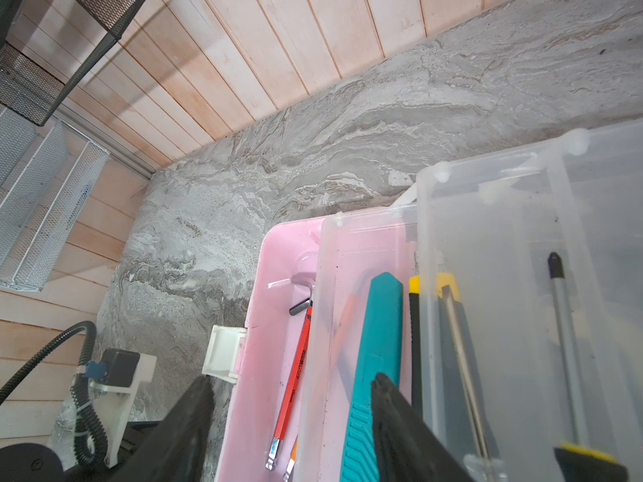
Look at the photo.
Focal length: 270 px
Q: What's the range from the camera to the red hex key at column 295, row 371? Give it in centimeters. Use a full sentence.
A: The distance between the lens and the red hex key at column 295, row 371 is 29 centimeters.
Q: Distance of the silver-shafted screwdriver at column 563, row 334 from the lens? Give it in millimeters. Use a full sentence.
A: Measured from the camera, the silver-shafted screwdriver at column 563, row 334 is 131 millimeters away.
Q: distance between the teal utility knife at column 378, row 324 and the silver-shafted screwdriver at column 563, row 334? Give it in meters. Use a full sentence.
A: The estimated distance from the silver-shafted screwdriver at column 563, row 334 to the teal utility knife at column 378, row 324 is 0.09 meters.
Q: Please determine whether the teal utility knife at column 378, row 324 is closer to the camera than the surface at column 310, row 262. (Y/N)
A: Y
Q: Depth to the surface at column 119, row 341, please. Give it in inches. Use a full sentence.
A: Looking through the camera, the surface at column 119, row 341 is about 19 inches away.
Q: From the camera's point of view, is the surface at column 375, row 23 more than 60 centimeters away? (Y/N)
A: N
